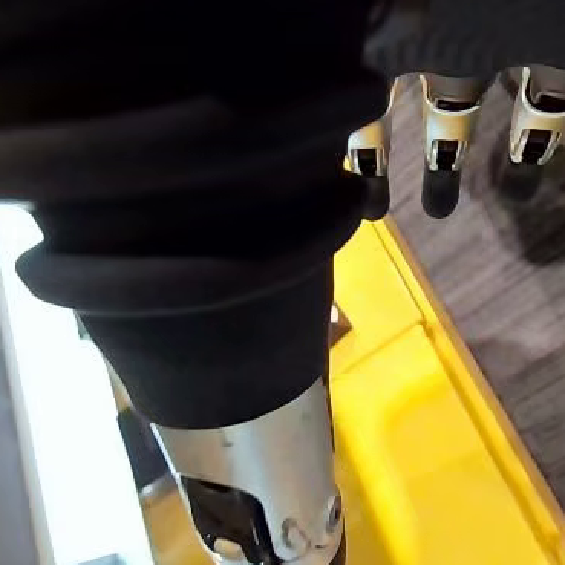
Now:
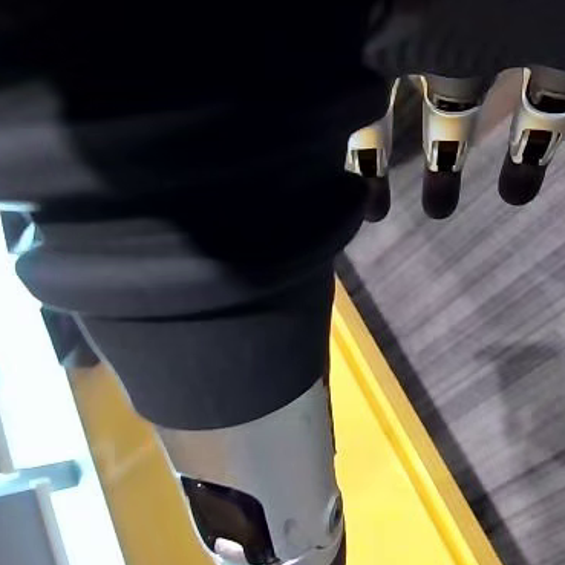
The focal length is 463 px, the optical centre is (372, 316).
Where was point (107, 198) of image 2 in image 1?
on the gripper
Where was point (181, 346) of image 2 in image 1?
on the gripper
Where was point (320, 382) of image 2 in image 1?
on the gripper
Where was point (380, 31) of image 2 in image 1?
on the gripper
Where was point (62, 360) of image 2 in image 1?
[145, 489]
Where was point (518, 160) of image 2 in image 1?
on the gripper
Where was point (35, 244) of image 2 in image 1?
on the gripper
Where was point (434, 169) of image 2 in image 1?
on the gripper
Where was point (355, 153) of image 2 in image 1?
on the gripper
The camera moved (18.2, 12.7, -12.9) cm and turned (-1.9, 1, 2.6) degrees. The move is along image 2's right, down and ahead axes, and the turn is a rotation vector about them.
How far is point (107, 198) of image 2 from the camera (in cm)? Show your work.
In image 1: it moves with the camera, so can't triangulate
Depth by eye ≈ 5.4 cm
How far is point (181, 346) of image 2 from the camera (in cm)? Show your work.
In image 1: it moves with the camera, so can't triangulate
Depth by eye ≈ 6.5 cm
